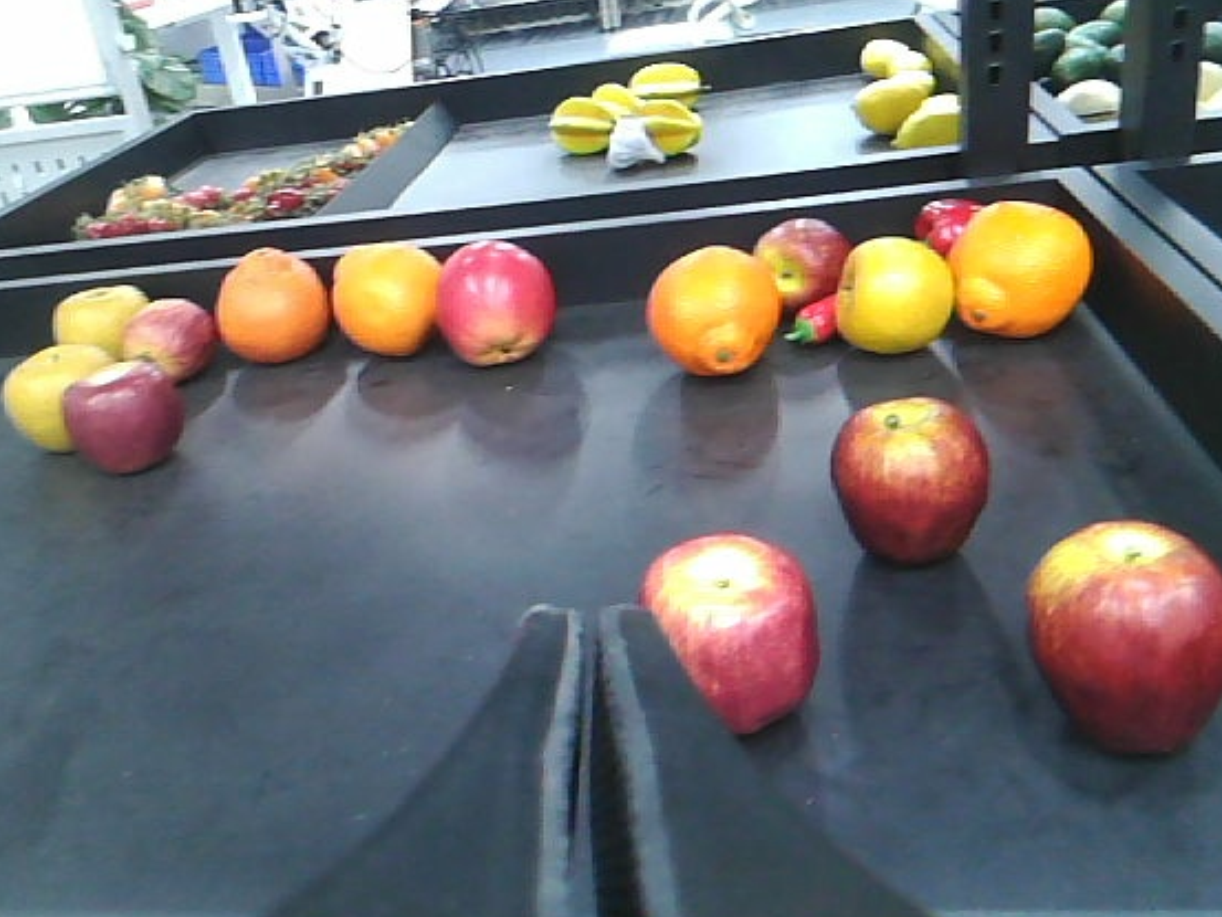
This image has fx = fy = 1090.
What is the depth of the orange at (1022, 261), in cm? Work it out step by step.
True size ≈ 9.4 cm
Opposite edges: (1022, 202), (1022, 336)
Size in pixels = 336 − 202 = 134 px
Distance from the camera = focal length × true size ÷ size in pixels = 1090 × 9.4 ÷ 134 = 76.5 cm
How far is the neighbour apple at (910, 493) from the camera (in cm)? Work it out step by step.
True size ≈ 8.3 cm
Opposite edges: (910, 398), (910, 564)
Size in pixels = 564 − 398 = 166 px
Distance from the camera = focal length × true size ÷ size in pixels = 1090 × 8.3 ÷ 166 = 54.5 cm
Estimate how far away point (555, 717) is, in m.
0.095
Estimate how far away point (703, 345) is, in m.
0.765
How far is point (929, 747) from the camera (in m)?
0.449
